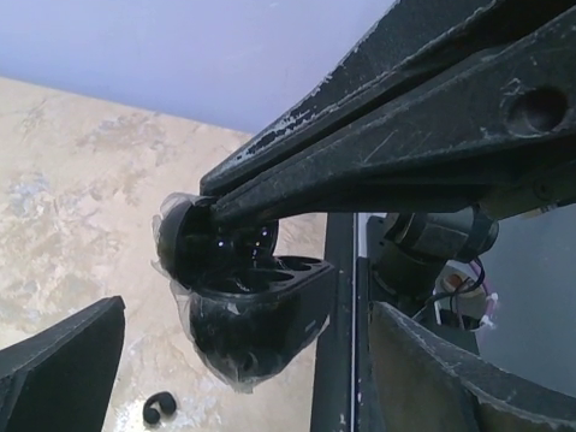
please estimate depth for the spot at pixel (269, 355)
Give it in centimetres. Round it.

11 centimetres

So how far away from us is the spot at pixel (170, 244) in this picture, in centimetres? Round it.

11 centimetres

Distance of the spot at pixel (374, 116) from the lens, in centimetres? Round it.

10 centimetres

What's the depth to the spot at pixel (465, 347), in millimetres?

468 millimetres

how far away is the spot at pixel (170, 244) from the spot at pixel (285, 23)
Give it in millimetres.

589 millimetres

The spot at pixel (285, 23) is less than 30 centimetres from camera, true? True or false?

False

